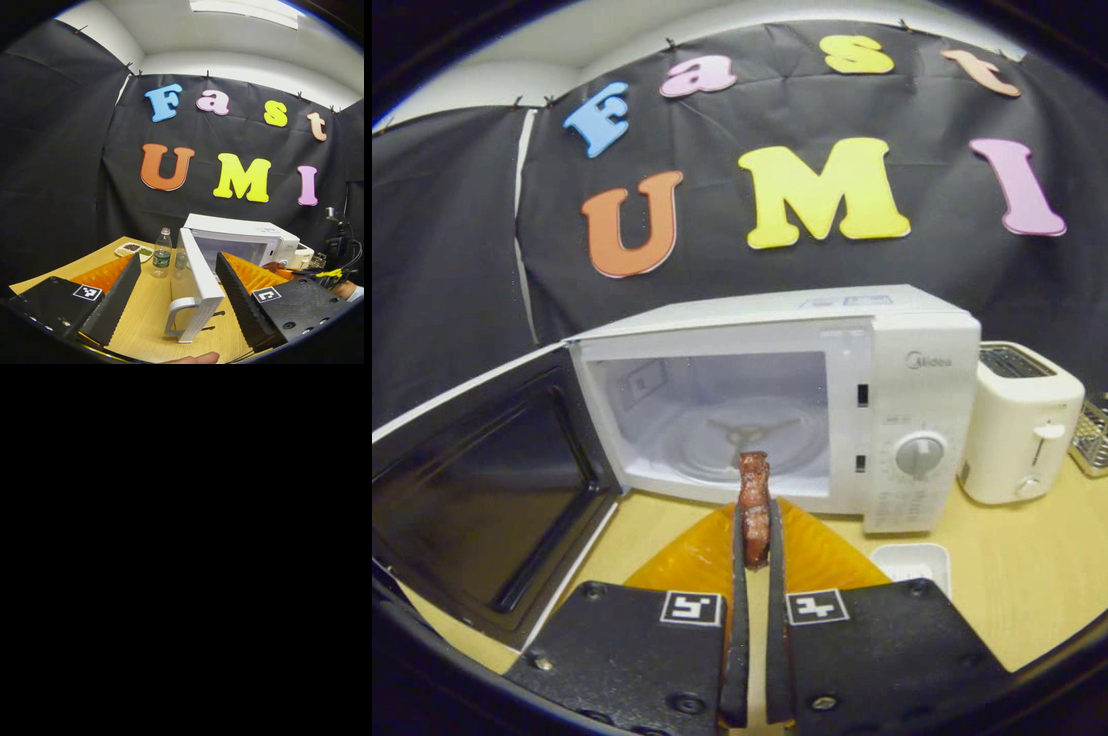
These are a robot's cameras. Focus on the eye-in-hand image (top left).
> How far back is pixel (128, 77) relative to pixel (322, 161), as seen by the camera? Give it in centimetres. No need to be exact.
Around 17 centimetres
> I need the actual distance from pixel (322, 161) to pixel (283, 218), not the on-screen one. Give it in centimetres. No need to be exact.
Around 55 centimetres
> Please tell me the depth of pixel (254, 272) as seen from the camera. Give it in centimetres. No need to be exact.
Around 9 centimetres
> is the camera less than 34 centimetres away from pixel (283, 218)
No
